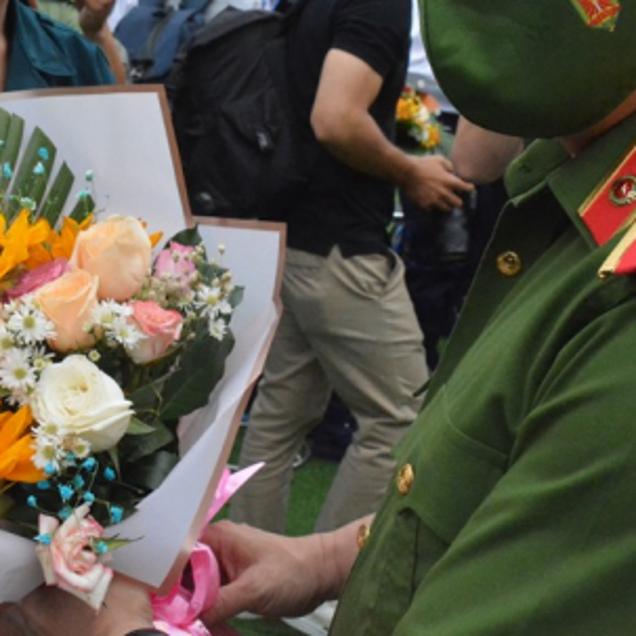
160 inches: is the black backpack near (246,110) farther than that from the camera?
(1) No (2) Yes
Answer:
1
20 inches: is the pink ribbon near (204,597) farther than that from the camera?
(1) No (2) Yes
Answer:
2
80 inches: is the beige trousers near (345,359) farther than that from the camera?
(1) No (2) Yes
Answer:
2
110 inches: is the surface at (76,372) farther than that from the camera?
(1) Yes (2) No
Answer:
2
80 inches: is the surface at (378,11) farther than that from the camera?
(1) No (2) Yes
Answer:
2
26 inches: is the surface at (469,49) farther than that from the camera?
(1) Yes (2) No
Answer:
1
